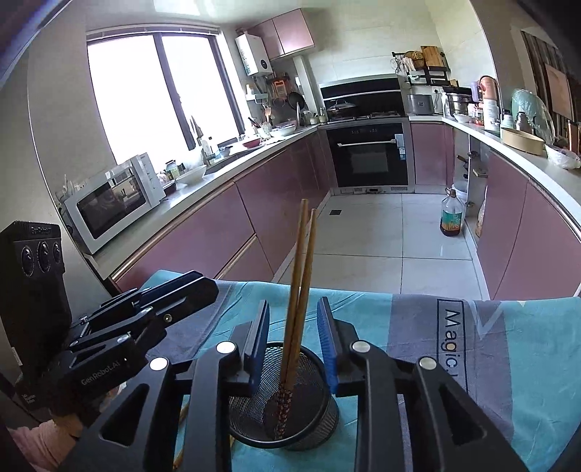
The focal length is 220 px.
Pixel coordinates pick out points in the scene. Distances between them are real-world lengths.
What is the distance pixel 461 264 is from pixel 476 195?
49.2 cm

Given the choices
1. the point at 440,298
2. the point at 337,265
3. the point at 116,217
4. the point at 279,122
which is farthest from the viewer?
the point at 279,122

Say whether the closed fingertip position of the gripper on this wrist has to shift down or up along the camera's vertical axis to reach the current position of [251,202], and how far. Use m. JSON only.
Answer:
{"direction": "up", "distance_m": 0.289}

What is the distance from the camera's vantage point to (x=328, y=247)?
162.0 cm

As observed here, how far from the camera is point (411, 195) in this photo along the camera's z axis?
6.280 ft

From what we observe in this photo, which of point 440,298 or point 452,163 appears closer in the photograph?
point 440,298

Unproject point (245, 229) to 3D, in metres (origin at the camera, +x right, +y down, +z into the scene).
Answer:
(-0.229, -0.104, 1.086)

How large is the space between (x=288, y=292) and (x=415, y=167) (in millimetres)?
2043

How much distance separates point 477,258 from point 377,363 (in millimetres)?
1462

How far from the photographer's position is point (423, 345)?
19.8 centimetres

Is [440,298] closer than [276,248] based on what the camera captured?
Yes

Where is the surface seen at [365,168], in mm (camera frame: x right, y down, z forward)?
(718, -807, 1996)

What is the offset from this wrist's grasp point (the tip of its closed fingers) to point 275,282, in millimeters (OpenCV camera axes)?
(-101, 156, 1219)

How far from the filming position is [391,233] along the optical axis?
1539 mm

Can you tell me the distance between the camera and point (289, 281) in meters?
1.497

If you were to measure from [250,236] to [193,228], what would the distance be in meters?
0.368

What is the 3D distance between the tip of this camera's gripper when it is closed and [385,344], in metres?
0.152

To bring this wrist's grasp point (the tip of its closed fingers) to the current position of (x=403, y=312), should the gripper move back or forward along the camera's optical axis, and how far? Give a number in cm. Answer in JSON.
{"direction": "forward", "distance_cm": 10.8}

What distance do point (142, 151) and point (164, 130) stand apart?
0.830 feet

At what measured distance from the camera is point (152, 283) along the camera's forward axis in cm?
45.0

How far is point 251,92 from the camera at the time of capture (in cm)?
174.3

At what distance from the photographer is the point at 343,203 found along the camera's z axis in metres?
2.125

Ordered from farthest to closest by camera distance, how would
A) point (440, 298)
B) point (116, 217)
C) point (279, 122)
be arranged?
1. point (279, 122)
2. point (116, 217)
3. point (440, 298)

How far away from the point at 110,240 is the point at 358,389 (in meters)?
0.947

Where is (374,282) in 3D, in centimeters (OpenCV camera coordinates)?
(48.1, 18.3, 122.0)

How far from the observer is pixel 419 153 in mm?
1657

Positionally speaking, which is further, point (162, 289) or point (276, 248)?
point (276, 248)
